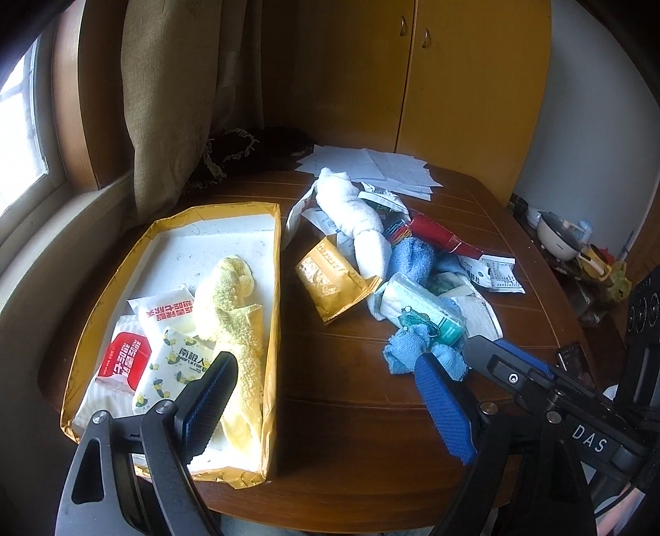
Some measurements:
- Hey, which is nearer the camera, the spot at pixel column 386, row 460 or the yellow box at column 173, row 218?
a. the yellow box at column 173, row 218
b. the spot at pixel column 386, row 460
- b.
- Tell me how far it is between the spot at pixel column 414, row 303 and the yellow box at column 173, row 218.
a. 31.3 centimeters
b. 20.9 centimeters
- a.
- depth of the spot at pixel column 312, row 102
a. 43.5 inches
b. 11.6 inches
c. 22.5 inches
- c.
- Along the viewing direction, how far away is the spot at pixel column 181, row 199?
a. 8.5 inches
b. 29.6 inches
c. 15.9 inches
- c.
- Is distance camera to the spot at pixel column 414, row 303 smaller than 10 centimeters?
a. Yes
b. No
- b.
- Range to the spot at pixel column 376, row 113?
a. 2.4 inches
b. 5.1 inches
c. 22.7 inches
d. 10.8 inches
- c.
